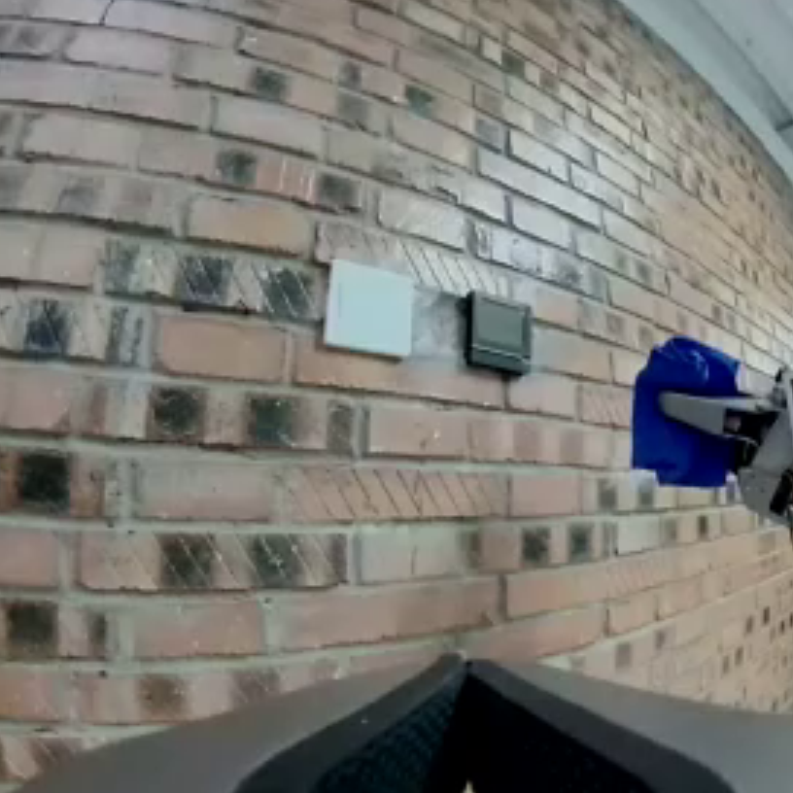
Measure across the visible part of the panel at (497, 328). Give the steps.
Physical span: about 9.0 cm
Edges: (497, 298), (497, 374)
Span in pixels = 374 - 298 = 76 px
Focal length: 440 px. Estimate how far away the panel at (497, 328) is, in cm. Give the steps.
Depth = focal length * physical span / span in pixels = 440 * 9.0 / 76 = 52.1 cm
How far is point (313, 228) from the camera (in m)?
0.40
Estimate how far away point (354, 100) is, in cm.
42.3
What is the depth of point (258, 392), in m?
0.37
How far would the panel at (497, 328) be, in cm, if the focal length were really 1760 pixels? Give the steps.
Depth = focal length * physical span / span in pixels = 1760 * 9.0 / 76 = 208.4 cm
